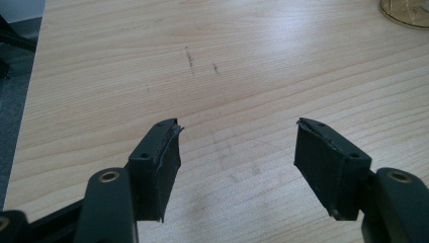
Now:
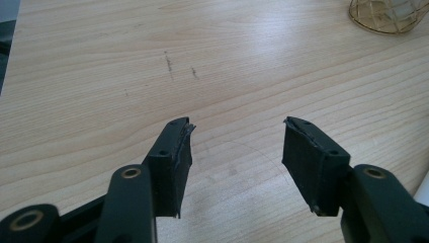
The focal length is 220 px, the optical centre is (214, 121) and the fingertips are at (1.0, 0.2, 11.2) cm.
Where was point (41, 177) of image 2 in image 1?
[66, 170]
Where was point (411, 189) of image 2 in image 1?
out of view
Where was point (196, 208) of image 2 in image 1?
[216, 208]
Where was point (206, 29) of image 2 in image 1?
[228, 24]
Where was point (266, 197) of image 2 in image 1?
[291, 199]
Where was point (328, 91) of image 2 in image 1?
[357, 89]
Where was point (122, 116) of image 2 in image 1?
[144, 112]
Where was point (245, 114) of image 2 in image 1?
[269, 112]
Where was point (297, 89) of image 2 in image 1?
[324, 87]
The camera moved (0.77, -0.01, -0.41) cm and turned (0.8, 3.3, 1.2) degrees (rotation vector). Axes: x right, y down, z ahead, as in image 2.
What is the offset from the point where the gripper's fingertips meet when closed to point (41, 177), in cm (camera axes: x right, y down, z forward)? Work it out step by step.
In image 1: (66, 170)
Lens distortion: small
Corrected for the turn = (66, 170) rotated by (-0.8, -3.3, -1.2) degrees = (47, 179)
Disparity in x = 47 − 41 = 6 px, too small to triangulate
Depth ≈ 15.5 cm
Right of the camera = (x − centre x) × depth / focal length = (41 − 214) × 15.5 / 220 = -12.2 cm
Down from the camera = (y − centre y) × depth / focal length = (177 − 121) × 15.5 / 220 = 3.9 cm
From the fingertips = (right, down, depth) − fingertips = (-12.2, 3.9, 15.5) − (1.0, 0.2, 11.2) = (-13.2, 3.7, 4.3) cm
Would the fingertips close on that exact spot? no
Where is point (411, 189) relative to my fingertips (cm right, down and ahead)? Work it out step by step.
In image 1: out of view, so can't triangulate
Depth ≈ 14.7 cm
Right of the camera = (x − centre x) × depth / focal length = (411 − 214) × 14.7 / 220 = 13.2 cm
Down from the camera = (y − centre y) × depth / focal length = (189 − 121) × 14.7 / 220 = 4.5 cm
From the fingertips = (right, down, depth) − fingertips = (13.2, 4.5, 14.7) − (1.0, 0.2, 11.2) = (12.2, 4.3, 3.5) cm
Would the fingertips close on that exact spot? no
